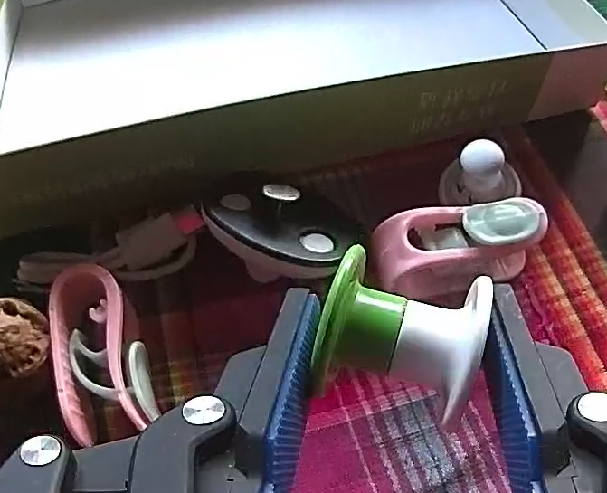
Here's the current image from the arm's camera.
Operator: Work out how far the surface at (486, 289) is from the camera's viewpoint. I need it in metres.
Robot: 0.109 m
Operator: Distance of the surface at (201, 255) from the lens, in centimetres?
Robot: 16.9 cm
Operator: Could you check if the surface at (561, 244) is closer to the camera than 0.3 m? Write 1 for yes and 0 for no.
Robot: 1
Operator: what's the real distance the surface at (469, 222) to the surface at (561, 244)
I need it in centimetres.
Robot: 4.5 cm
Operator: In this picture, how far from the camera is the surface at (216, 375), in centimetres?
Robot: 14.8 cm
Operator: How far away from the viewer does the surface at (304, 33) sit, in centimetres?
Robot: 22.6 cm
